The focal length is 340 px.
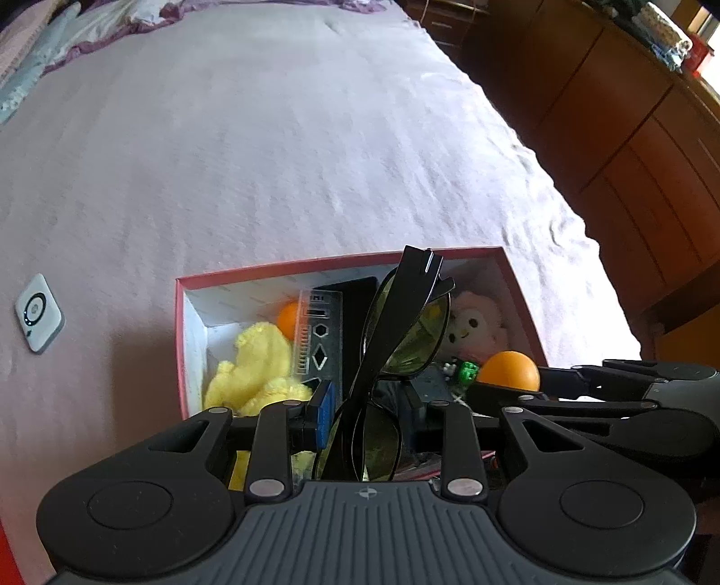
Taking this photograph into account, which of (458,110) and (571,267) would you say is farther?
(458,110)

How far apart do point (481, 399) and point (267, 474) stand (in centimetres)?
15.2

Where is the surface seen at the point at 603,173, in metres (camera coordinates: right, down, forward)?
(0.909, -0.518, 0.988)

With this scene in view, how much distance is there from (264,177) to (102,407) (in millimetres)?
326

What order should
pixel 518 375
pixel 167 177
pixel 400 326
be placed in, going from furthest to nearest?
1. pixel 167 177
2. pixel 518 375
3. pixel 400 326

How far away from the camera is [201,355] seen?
262mm

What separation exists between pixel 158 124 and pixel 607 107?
1.400m

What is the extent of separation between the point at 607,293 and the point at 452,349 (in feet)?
1.113

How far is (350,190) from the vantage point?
0.408 metres

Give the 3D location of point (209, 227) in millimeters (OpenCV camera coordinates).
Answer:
(-180, -92, 346)

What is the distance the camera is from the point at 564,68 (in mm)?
961

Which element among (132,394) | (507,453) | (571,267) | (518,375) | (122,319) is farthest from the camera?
(571,267)

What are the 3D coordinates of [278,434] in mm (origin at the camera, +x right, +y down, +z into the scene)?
(-23, 32, 80)

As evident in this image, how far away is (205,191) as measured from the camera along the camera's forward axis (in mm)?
366

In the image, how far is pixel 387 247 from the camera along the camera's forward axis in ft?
1.254

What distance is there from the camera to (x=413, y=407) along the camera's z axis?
11.4cm

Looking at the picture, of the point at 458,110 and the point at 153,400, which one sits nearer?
the point at 153,400

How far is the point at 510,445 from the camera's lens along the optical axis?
0.079 m

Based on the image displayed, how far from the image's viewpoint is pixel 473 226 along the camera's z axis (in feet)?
1.390

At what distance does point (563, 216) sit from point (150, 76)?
0.847 m

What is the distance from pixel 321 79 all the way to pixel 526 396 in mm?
619

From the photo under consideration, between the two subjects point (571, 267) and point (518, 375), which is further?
point (571, 267)

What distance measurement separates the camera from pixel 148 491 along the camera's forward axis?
0.050m
